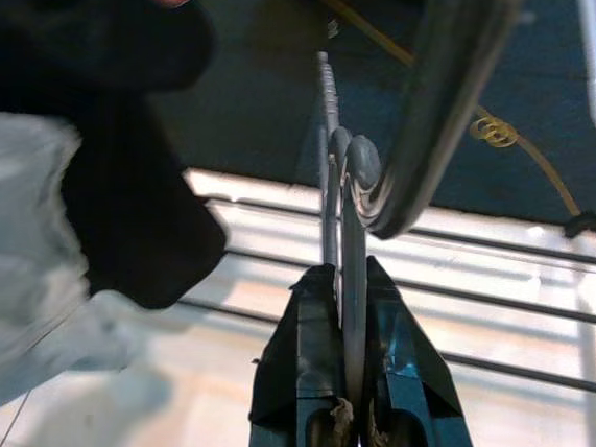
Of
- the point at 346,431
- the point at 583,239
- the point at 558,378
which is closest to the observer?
the point at 346,431

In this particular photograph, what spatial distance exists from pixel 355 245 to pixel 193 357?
80.7 centimetres

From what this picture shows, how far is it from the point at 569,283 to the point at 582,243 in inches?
3.81

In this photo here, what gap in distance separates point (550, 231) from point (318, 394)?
0.98 m

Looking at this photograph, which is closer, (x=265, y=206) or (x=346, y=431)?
(x=346, y=431)

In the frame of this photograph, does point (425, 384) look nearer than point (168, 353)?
Yes

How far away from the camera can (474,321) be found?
2.663ft

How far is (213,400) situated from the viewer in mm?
771

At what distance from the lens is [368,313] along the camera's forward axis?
7.7 cm

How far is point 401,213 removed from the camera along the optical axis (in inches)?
2.52

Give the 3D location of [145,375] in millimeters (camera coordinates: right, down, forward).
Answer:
(-291, 290, 799)

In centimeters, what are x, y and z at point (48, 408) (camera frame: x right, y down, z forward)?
(-46.8, 34.8, 78.2)

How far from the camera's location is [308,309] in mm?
76

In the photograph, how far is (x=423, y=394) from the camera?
0.06 metres

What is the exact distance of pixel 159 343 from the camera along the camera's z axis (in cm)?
82.6

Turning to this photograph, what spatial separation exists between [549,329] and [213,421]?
65.2 cm

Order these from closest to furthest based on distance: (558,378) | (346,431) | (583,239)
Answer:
1. (346,431)
2. (558,378)
3. (583,239)

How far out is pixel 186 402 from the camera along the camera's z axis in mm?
772

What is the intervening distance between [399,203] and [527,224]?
956mm

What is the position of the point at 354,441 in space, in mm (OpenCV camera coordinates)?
(9, 34, 65)

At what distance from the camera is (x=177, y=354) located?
81.3 cm

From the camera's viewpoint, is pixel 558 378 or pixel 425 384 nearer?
pixel 425 384

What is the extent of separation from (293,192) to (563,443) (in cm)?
68.5
